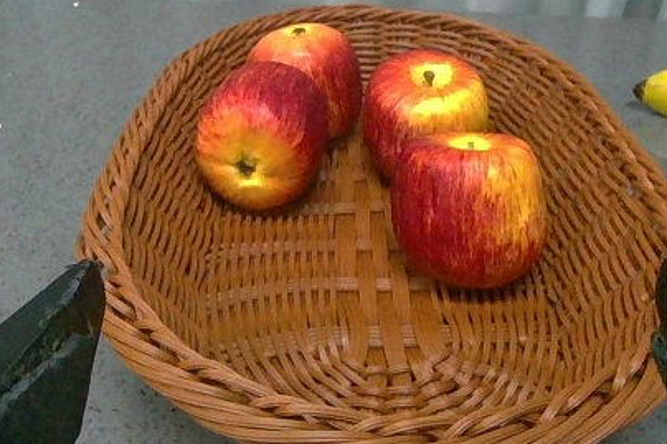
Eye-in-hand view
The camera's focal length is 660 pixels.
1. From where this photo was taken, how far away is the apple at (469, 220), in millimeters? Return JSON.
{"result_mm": 261}
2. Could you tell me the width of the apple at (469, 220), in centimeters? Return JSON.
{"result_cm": 6.3}
